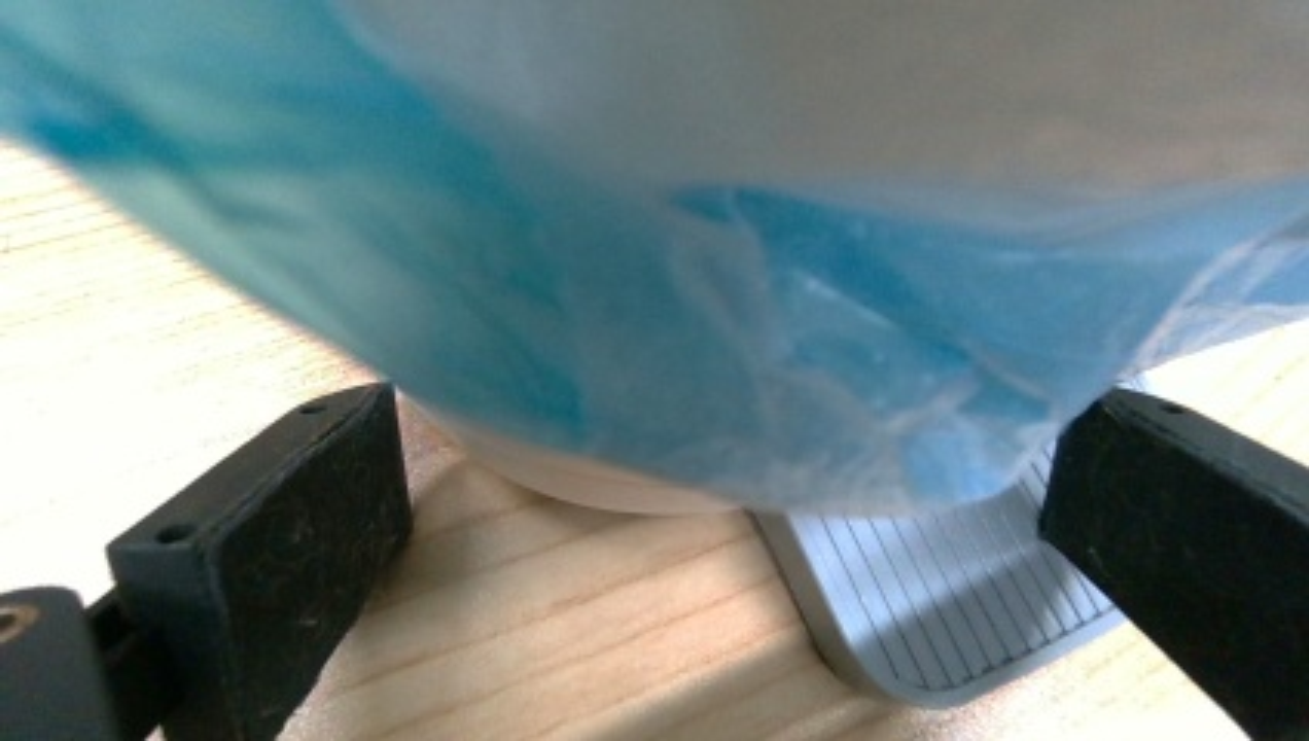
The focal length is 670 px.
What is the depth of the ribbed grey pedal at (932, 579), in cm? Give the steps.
Real span ≈ 3.4 cm
Edges: (809, 629), (1035, 538)
Span in the image = √((1035 - 809)² + (629 - 538)²) = 244 px
Depth = focal length · real span / span in the image = 670 · 3.4 / 244 = 9.3 cm
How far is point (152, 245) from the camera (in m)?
0.115
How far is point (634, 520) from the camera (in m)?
0.102
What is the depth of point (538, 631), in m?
0.093
